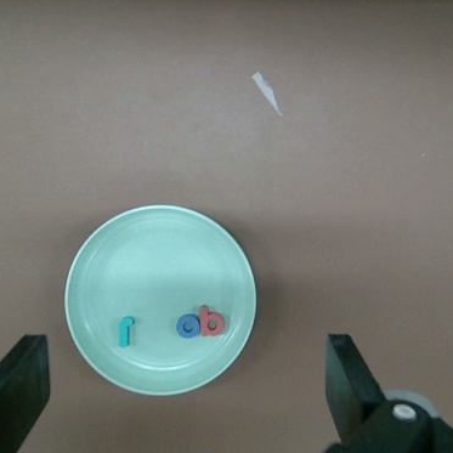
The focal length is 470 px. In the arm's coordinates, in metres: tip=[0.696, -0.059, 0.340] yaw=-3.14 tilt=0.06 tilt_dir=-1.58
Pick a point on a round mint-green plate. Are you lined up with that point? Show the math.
Round mint-green plate: pixel (157, 264)
Spot straight below the gripper: (209, 217)
Offset right in the picture ≈ -0.057 m
Offset up in the picture ≈ -0.052 m
Picture right, in the arm's axes = (cos(yaw), sin(yaw)) = (cos(-3.14), sin(-3.14)) = (-1.000, -0.002)
Picture up, in the arm's axes = (-sin(yaw), cos(yaw)) = (0.002, -1.000)
Move = offset right × picture right + offset up × picture up = -0.057 × (-1.000, -0.002) + (-0.052) × (0.002, -1.000) = (0.057, 0.052) m
Target = tip + move = (0.696, -0.059) + (0.057, 0.052) = (0.753, -0.007) m
Length of the move = √(0.057² + 0.052²) = 0.077 m
Lined up (within 0.02 m)? 0.077 ≥ 0.02, so no
